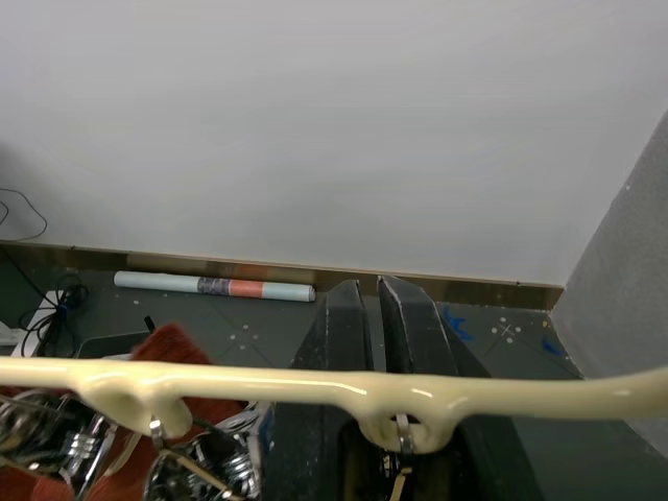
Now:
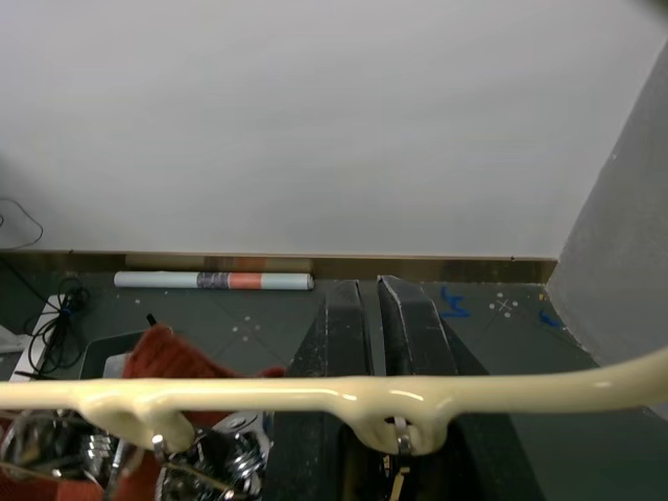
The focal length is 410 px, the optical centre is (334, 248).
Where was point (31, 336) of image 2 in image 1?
[26, 331]
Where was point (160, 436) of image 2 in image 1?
on the gripper
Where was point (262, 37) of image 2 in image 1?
[282, 46]
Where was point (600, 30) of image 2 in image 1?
[621, 61]
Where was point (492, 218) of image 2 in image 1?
[499, 241]
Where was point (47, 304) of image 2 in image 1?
[45, 299]
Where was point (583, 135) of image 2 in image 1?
[598, 164]
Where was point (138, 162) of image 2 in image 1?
[148, 162]
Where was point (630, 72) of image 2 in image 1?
[649, 104]
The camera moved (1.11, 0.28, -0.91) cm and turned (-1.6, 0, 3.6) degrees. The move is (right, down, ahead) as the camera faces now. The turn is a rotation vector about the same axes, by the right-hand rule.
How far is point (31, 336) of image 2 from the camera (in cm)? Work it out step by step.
Same point in image 1: (26, 331)
Lens distortion: small
With the camera's turn undone = (26, 331) rotated by (1.6, 0, -3.6) degrees = (33, 338)
Parallax in x = 33 - 31 = 2 px, too small to triangulate
Depth: about 104.5 cm
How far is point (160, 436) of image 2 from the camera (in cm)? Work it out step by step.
Same point in image 1: it moves with the camera, so can't triangulate
Depth: about 7.0 cm
